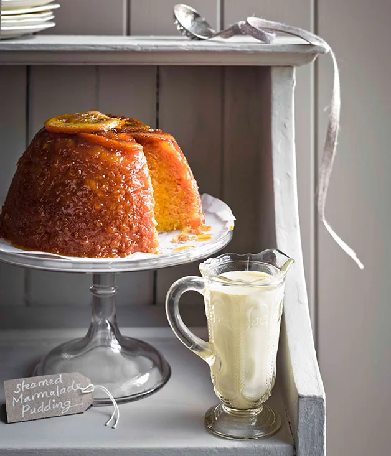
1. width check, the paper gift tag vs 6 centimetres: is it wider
No
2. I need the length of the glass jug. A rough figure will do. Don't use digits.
Sixteen centimetres
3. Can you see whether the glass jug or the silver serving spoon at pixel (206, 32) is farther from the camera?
The silver serving spoon
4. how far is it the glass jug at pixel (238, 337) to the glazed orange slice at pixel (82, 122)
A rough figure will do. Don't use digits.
Twenty-five centimetres
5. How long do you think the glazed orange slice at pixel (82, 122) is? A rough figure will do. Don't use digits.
Seven centimetres
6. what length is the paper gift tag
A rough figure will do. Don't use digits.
Eight centimetres
